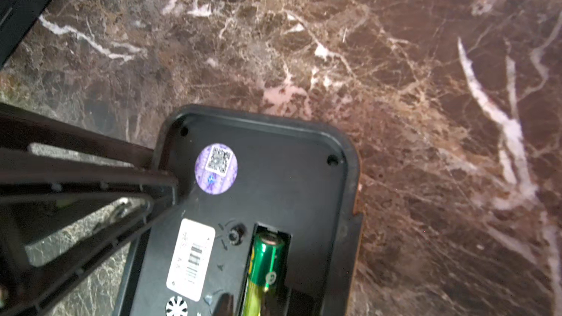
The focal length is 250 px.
So if I just push forward from here, do I pass within 20 mm of the round purple sticker?
=> No
In the wrist view, how should the gripper be shifted to sit in line with the green battery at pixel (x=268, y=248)?
=> Approximately 10 mm right and 9 mm up.
Suppose you drive the end effector forward by 20 mm. Would you still come up short of the round purple sticker?
=> Yes
Would the hand remain short of the green battery following a 41 mm forward move along its axis?
=> No
